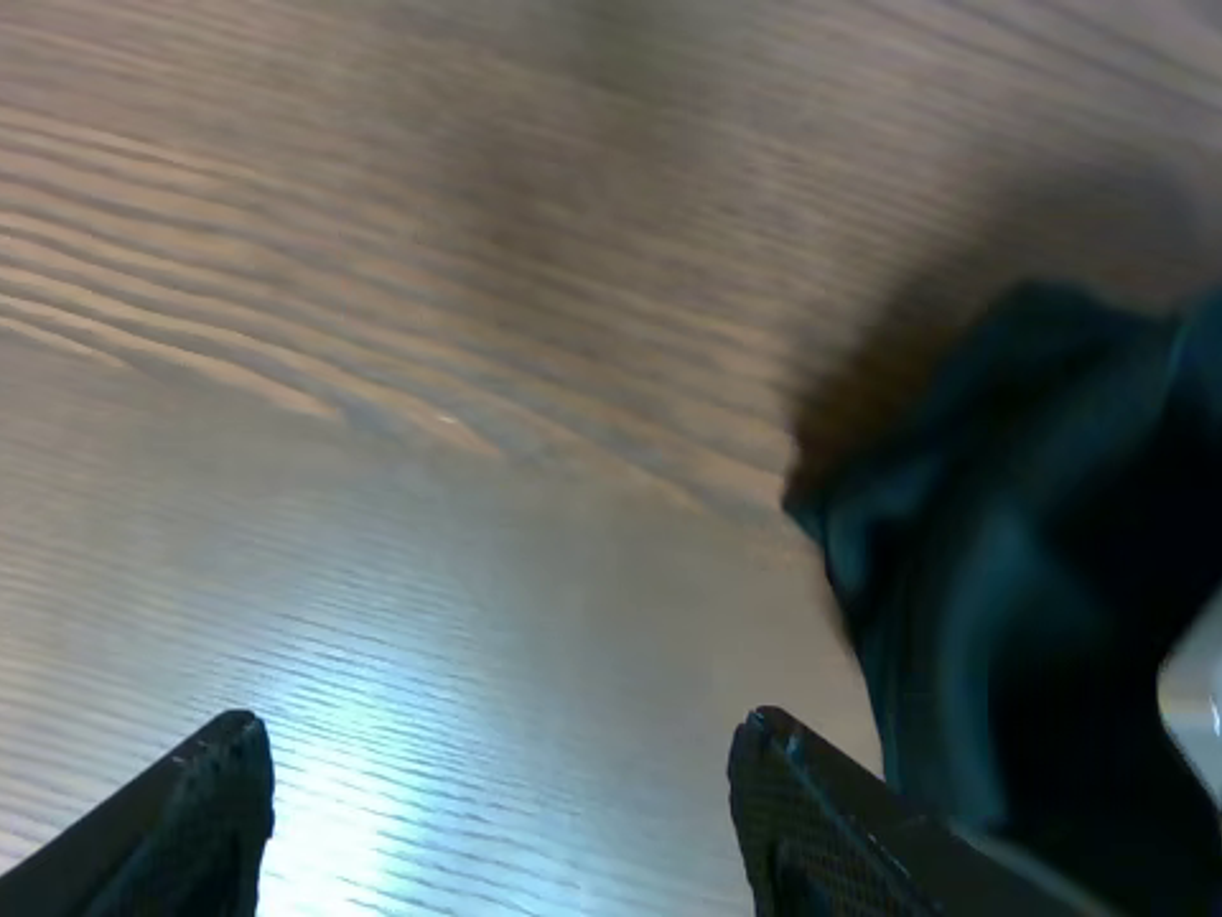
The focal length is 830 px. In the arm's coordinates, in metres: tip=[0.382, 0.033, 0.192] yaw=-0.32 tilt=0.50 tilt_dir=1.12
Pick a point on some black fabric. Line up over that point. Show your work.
Black fabric: at (989, 638)
Spot straight below the gripper: (462, 578)
Error right in the image ≈ 0.149 m
Error up in the image ≈ -0.010 m
Image right, in the arm's axes = (cos(yaw), sin(yaw)) = (cos(-0.32), sin(-0.32)) = (0.949, -0.315)
Image up, in the arm's axes = (-sin(yaw), cos(yaw)) = (0.315, 0.949)
Move = error right × image right + error up × image up = 0.149 × (0.949, -0.315) + (-0.010) × (0.315, 0.949) = (0.138, -0.056) m
Target = tip + move = (0.382, 0.033) + (0.138, -0.056) = (0.520, -0.023) m
Distance to move = √(0.138² + (-0.056)²) = 0.149 m
Lined up before moving (within 0.02 m)? 0.149 ≥ 0.02, so no
